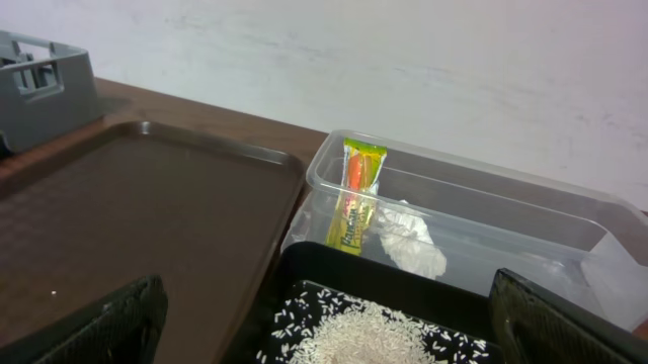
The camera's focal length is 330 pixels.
Please give distance of the surface at 538,321 from the surface at 267,106. (Unit: centimeters) around 59.1 centimetres
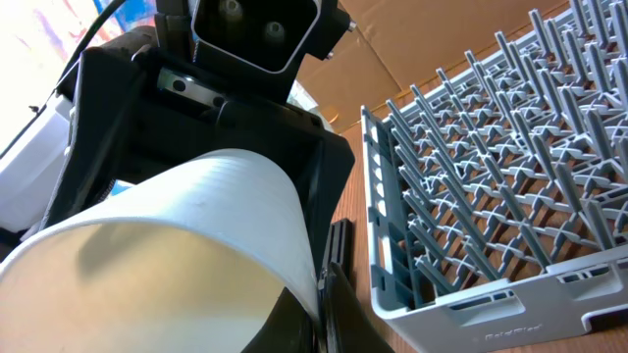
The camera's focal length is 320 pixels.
Please give distance of the surface at 19,286 from the surface at 291,127. (Unit: centimeters) around 11.3 centimetres
